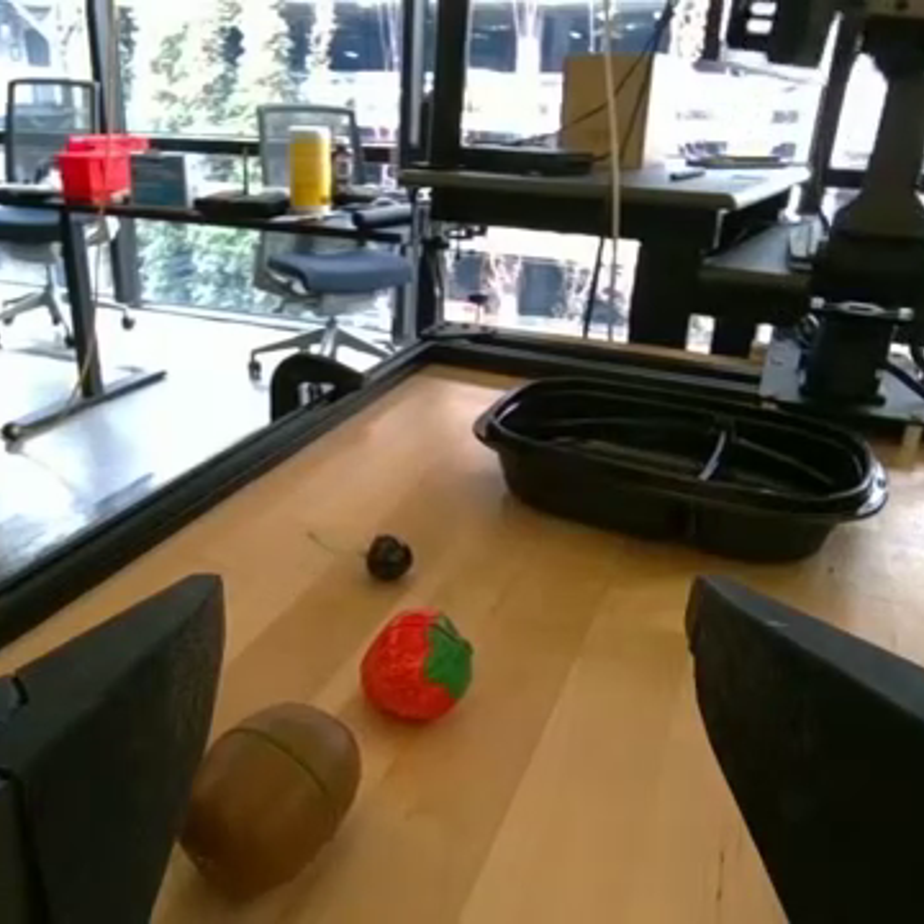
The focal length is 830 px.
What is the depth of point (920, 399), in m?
0.659
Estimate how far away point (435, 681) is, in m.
0.329
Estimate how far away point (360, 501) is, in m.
0.533
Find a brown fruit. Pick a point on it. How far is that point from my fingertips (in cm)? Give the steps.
Where the fingertips would meet: pixel (462, 614), depth ≈ 11.0 cm
Brown fruit: pixel (278, 781), depth ≈ 25.6 cm
Forward = object depth - fingertip depth = 25.6 - 11.0 = 14.6 cm
Right of the fingertips ≈ -4.3 cm
Down from the fingertips ≈ 7.7 cm
Total distance = √(forward² + right² + down²) = √(14.6² + (-4.3)² + 7.7²) = 17.1 cm
